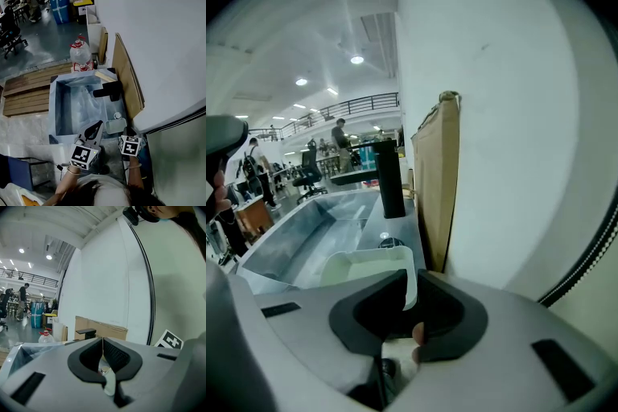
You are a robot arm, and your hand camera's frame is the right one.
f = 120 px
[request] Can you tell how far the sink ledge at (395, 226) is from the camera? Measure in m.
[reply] Looks like 0.268 m.
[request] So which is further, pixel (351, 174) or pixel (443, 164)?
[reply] Pixel (351, 174) lies farther out.
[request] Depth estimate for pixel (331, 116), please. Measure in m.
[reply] 4.659 m or so.
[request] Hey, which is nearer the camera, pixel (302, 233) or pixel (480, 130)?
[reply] The closer one is pixel (480, 130).
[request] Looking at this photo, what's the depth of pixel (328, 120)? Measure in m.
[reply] Maybe 4.696 m.
